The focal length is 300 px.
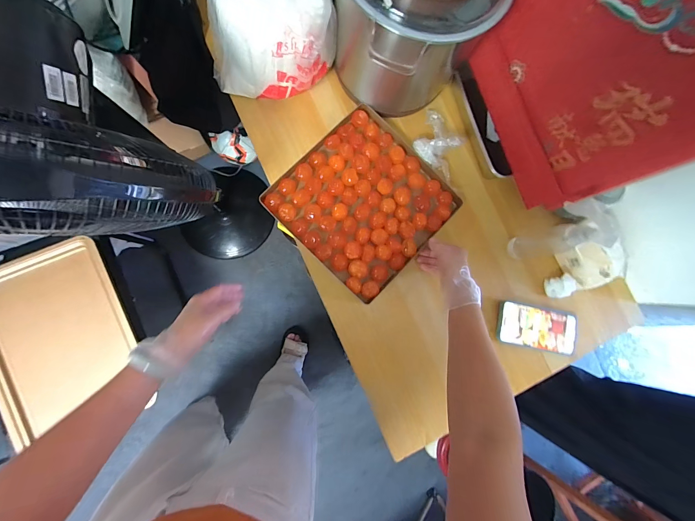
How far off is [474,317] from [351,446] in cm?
117.6

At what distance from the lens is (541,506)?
97.2 centimetres

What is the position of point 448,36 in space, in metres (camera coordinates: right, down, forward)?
(0.138, -0.304, 0.413)

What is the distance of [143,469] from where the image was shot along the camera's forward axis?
0.696 meters

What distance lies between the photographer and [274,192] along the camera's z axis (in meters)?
0.567

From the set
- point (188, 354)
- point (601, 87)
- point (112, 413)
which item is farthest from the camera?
point (601, 87)

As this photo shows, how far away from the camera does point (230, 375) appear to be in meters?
1.252

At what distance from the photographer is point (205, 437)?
2.983 feet

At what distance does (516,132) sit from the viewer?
55.4cm

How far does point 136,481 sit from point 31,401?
14.47 inches

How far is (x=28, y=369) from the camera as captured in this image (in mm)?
769

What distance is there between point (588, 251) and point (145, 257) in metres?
1.382

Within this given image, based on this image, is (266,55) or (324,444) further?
(324,444)

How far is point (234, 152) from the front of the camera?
3.478ft

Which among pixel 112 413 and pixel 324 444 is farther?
pixel 324 444

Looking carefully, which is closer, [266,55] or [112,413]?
[112,413]

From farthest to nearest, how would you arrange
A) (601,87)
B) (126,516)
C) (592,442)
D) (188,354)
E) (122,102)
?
1. (122,102)
2. (592,442)
3. (126,516)
4. (601,87)
5. (188,354)

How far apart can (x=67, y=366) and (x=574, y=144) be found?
1.199 m

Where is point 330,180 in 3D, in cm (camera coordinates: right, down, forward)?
(-3.3, -15.6, 58.9)

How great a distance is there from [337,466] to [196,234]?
1159mm

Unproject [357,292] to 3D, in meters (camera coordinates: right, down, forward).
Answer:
(0.019, 0.058, 0.560)

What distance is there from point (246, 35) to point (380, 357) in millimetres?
576

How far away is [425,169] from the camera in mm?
598
